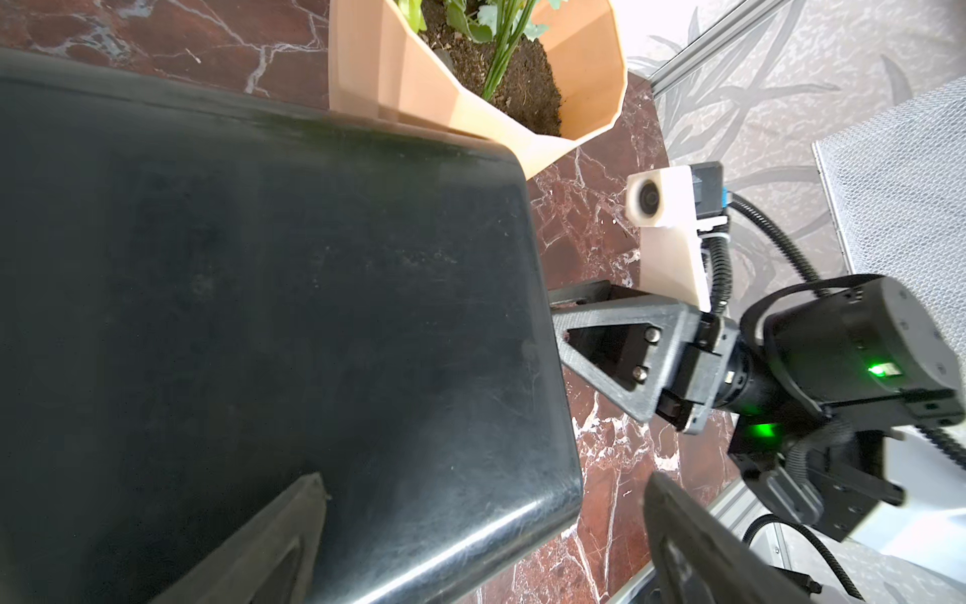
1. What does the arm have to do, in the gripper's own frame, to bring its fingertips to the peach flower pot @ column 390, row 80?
Left by 4.8cm, up by 10.5cm, forward by 15.1cm
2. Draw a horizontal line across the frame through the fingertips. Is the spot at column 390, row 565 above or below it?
Below
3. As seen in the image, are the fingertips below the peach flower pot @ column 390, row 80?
Yep
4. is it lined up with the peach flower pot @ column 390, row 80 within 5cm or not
Nope
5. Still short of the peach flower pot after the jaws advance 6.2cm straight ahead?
Yep
